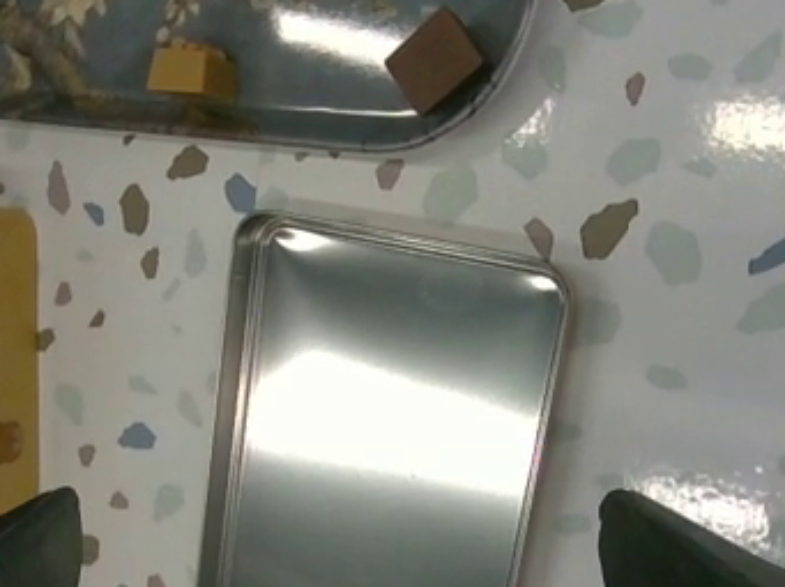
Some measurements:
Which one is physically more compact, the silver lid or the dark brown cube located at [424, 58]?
the dark brown cube
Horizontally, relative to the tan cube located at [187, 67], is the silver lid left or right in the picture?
right
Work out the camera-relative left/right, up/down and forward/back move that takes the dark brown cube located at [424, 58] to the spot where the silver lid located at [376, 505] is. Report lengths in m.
0.012 metres to the left / 0.132 metres down / 0.056 metres forward
